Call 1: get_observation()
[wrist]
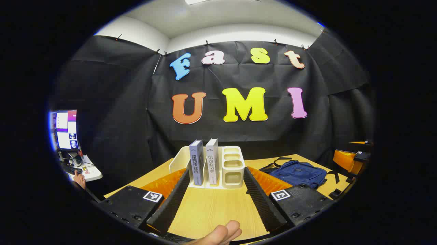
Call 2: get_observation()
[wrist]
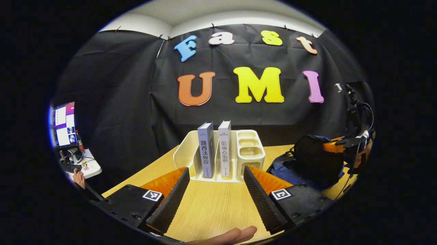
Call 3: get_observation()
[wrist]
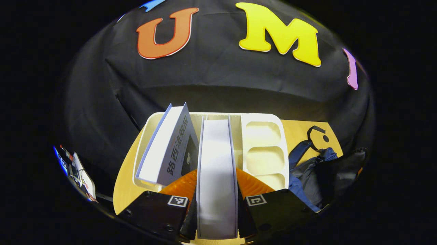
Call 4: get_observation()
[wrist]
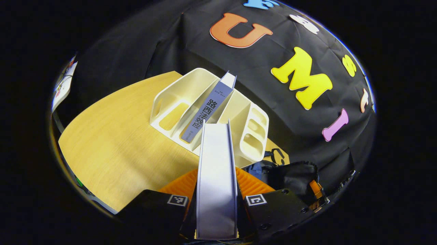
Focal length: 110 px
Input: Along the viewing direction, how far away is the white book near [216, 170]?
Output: 10.3 centimetres
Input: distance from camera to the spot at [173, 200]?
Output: 5.8 centimetres
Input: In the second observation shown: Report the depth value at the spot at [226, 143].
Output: 34.8 centimetres
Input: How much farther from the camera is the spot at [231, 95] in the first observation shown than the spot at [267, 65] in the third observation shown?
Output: 50.3 centimetres
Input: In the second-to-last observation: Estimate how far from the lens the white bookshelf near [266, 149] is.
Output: 20.2 centimetres
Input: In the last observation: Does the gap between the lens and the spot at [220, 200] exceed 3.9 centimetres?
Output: yes
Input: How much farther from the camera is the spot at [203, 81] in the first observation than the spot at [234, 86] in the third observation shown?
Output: 47.2 centimetres
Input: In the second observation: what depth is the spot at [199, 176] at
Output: 38.2 centimetres
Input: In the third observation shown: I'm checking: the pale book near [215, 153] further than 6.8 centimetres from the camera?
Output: yes
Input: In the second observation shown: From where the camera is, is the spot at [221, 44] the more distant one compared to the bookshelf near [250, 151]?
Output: yes
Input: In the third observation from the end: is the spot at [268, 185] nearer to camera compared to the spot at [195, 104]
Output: yes
